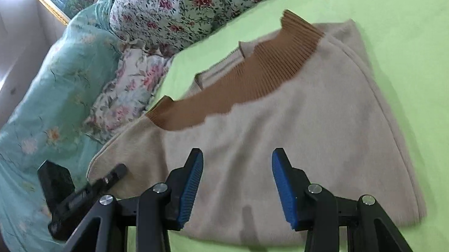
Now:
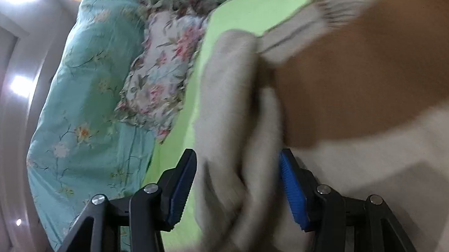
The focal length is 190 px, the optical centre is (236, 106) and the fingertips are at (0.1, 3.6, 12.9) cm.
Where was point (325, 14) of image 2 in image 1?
[242, 54]
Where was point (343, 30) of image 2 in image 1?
[247, 61]
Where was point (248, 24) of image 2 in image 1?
[199, 64]
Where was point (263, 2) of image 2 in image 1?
[211, 50]
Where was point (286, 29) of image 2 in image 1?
[222, 64]
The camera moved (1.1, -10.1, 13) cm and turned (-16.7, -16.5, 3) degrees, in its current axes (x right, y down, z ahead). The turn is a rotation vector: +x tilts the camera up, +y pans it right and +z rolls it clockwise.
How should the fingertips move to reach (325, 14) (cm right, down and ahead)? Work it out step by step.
Same point in image 1: (242, 54)
Lens distortion: too large to triangulate
Estimated depth ≈ 13.8 cm
Right of the camera ≈ 7.7 cm
Down from the camera ≈ -8.0 cm
From the fingertips = (right, down, depth) - fingertips = (7.7, -8.0, 13.8) - (0.1, 3.6, 12.9) = (7.6, -11.6, 0.9) cm
Between the fingers? no
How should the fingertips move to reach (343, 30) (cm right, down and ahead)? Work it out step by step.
Same point in image 1: (247, 61)
Lens distortion: too large to triangulate
Estimated depth ≈ 12.1 cm
Right of the camera ≈ 8.2 cm
Down from the camera ≈ -5.8 cm
From the fingertips = (right, down, depth) - fingertips = (8.2, -5.8, 12.1) - (0.1, 3.6, 12.9) = (8.1, -9.4, -0.8) cm
Between the fingers? no
